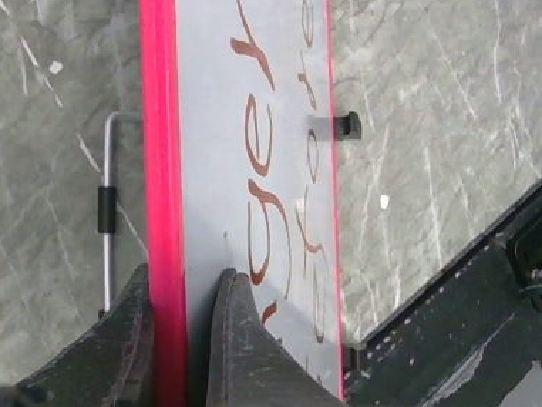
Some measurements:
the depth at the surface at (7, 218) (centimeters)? 31.4 cm
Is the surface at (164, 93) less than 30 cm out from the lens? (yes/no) Yes
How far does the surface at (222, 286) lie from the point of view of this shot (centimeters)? 13.3 cm
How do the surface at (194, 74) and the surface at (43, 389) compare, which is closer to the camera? The surface at (43, 389)
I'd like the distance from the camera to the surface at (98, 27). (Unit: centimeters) 34.3 cm
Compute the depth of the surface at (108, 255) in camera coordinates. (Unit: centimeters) 34.2 cm
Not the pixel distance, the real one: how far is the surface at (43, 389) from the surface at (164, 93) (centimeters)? 5.7 cm
